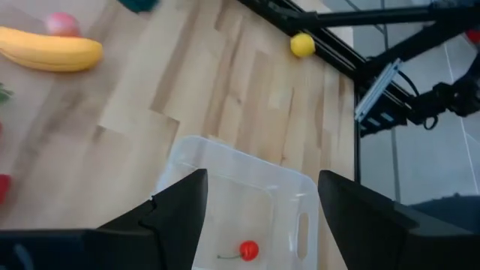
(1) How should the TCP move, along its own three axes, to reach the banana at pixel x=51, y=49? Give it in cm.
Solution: The hand-frame displacement from the fingertips to the banana at pixel x=51, y=49 is 20.6 centimeters to the left, 5.6 centimeters up and 16.4 centimeters forward.
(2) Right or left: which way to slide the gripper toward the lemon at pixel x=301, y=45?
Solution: Relative to the gripper, the lemon at pixel x=301, y=45 is on the right.
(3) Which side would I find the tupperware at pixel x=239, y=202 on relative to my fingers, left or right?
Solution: Horizontally, the tupperware at pixel x=239, y=202 is offset from the gripper to the left.
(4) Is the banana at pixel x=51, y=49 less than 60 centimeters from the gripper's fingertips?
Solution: yes
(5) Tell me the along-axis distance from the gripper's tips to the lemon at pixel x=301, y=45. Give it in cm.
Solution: In the pointing direction, the distance still to close between the jaws and the lemon at pixel x=301, y=45 is 41.9 centimeters.
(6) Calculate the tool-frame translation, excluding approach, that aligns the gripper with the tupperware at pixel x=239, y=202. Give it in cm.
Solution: The alignment correction needed for the tupperware at pixel x=239, y=202 in the gripper's frame is 1.4 centimeters to the left and 14.8 centimeters down.
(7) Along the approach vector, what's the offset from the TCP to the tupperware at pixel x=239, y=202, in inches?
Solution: The approach depth from the fingertips to the tupperware at pixel x=239, y=202 is about 7.6 inches.
